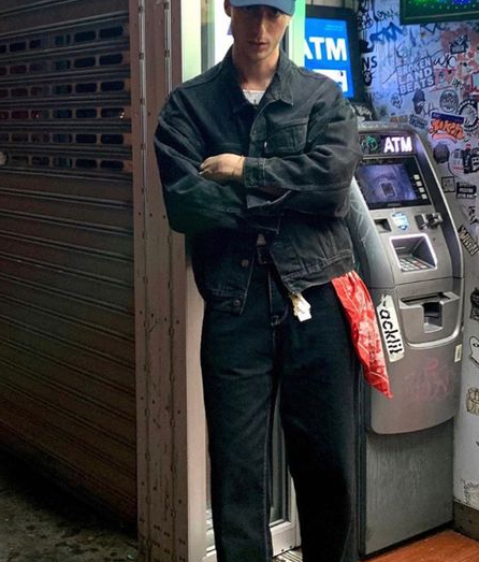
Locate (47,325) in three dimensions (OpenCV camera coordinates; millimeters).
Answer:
(-867, 199, 4449)

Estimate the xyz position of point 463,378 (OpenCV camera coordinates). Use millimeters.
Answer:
(969, 424, 4264)

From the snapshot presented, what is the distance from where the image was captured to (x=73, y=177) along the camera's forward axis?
4118 mm

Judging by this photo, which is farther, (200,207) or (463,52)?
(463,52)

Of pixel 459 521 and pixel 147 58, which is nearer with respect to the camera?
pixel 147 58

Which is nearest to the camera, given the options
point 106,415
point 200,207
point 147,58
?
point 200,207

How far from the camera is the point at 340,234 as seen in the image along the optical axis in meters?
2.90

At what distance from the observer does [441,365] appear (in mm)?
4102

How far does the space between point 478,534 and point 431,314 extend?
1018mm

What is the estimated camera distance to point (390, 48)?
4.40m

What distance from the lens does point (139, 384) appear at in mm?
3689

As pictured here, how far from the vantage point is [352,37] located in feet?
14.7

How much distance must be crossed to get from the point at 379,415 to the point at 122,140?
4.89 feet

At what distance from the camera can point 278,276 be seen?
2.76 m

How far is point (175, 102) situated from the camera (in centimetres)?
290

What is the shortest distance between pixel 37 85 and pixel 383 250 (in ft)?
5.49

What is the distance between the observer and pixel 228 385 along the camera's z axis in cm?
279

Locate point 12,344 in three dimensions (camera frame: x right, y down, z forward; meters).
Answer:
(-1.10, 0.31, 4.78)

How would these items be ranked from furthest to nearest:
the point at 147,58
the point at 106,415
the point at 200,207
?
the point at 106,415 → the point at 147,58 → the point at 200,207

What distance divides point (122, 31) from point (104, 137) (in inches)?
16.4

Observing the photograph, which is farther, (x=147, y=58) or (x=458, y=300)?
(x=458, y=300)

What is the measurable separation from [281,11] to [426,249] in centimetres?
158

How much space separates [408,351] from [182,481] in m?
1.10
